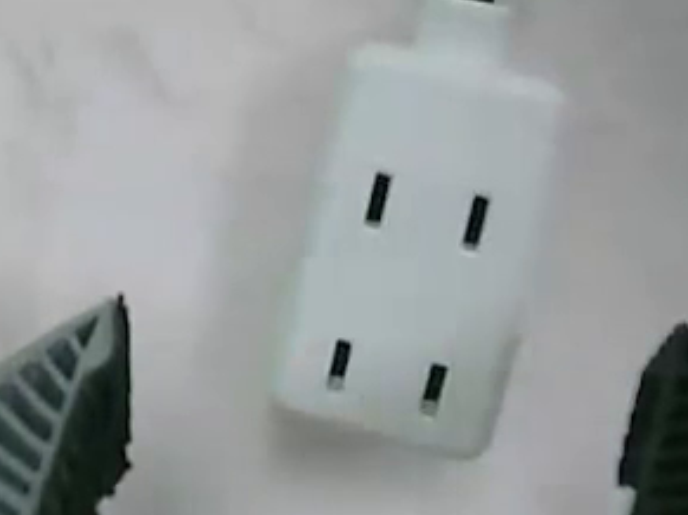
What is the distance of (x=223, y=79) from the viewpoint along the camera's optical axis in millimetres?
151

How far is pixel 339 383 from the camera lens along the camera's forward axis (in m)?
0.144

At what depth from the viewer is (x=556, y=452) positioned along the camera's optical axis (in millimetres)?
158

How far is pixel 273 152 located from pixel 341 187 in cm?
1.7

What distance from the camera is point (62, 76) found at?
15.2 centimetres

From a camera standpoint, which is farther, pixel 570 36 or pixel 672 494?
pixel 570 36

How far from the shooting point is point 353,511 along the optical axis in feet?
0.532

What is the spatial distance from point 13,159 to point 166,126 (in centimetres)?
2.4

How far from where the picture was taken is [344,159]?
13.9cm

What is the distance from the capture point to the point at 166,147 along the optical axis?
0.153 meters

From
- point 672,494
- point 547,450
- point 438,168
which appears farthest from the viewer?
point 547,450

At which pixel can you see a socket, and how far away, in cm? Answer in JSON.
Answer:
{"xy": [426, 213], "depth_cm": 13.9}

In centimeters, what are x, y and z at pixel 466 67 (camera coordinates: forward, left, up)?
(13.8, -1.6, 2.4)

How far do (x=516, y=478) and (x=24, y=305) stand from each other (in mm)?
76

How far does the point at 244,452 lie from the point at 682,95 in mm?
79

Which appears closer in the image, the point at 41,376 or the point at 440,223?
the point at 41,376

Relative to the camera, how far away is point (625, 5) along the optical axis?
0.146 m

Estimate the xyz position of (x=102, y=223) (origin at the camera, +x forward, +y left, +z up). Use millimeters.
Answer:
(156, 36, 5)
